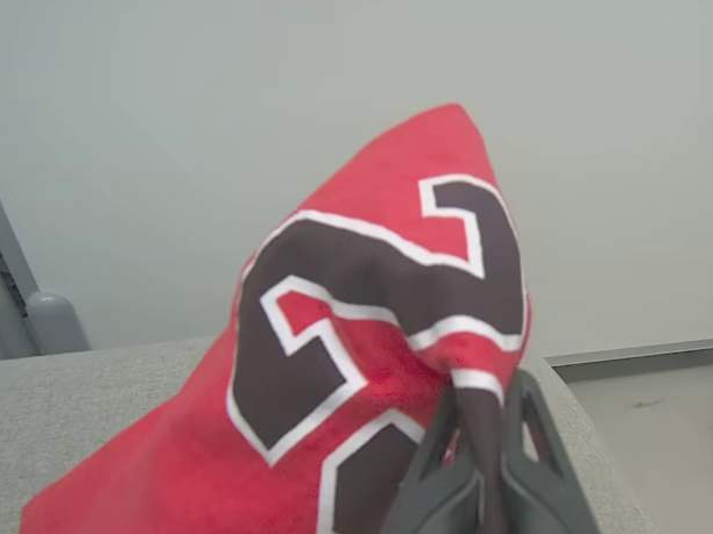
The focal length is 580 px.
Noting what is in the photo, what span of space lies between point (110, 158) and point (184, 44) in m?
0.13

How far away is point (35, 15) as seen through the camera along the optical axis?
0.53m

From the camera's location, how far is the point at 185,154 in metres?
0.60

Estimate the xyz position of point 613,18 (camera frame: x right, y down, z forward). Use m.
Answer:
(0.249, -0.246, 0.555)

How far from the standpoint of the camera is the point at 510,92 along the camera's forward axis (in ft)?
1.92

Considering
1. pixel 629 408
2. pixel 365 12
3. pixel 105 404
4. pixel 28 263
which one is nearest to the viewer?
pixel 105 404

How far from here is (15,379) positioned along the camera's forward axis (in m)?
0.35

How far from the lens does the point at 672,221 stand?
679mm

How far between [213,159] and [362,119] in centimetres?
14.7

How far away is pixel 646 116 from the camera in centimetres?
60.7

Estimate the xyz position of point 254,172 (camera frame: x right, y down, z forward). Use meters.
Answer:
(-0.096, -0.090, 0.612)

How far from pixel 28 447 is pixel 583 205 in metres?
0.58

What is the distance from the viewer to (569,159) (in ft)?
2.06

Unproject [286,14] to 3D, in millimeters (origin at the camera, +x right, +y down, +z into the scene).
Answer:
(-57, -214, 543)

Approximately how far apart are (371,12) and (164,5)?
0.17m

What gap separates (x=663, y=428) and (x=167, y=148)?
692mm

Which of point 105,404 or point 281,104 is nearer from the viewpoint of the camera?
point 105,404

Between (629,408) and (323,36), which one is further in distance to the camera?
(629,408)

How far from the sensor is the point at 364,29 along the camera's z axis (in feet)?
1.81

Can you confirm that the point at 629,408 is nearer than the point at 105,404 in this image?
No

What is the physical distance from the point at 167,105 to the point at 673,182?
1.797 ft

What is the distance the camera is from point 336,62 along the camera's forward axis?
0.56 metres

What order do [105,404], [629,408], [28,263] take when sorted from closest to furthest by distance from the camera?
[105,404] < [28,263] < [629,408]
